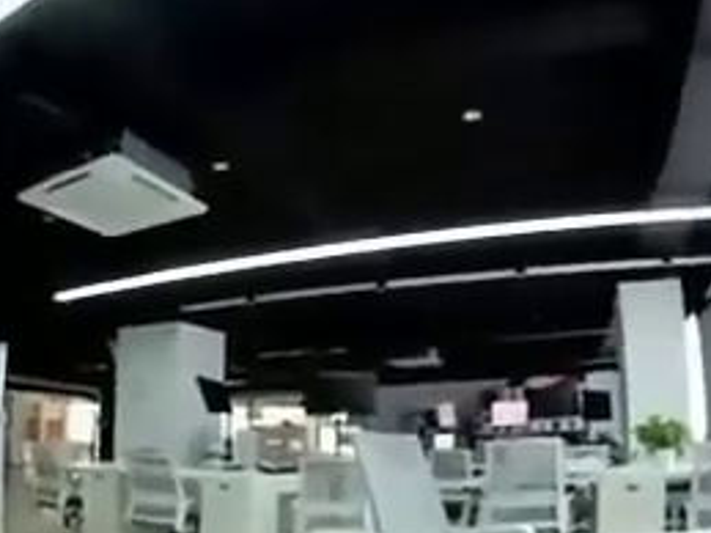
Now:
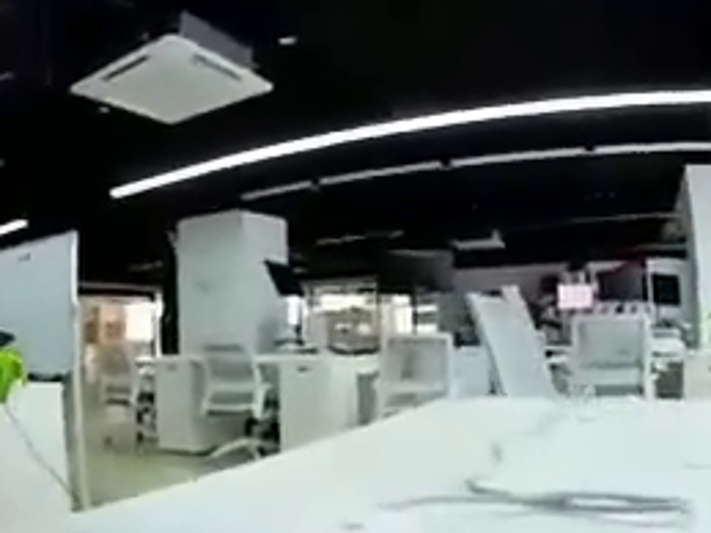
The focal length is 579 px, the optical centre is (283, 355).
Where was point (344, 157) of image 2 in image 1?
[281, 277]
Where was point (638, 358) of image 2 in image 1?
[552, 480]
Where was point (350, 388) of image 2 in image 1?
[269, 507]
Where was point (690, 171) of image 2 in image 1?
[622, 288]
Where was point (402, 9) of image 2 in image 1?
[335, 138]
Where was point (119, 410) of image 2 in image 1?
[49, 512]
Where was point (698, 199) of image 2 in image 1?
[630, 315]
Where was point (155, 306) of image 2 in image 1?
[95, 408]
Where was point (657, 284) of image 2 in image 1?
[588, 400]
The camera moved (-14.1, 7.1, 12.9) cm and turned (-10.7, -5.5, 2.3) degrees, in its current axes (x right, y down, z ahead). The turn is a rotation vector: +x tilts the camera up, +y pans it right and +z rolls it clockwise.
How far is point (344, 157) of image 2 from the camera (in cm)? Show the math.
In image 1: (281, 277)
Lens distortion: too large to triangulate
Depth by eye ≈ 525.6 cm
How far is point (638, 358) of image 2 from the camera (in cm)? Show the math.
In image 1: (552, 480)
Lens distortion: too large to triangulate
Depth by eye ≈ 278.2 cm
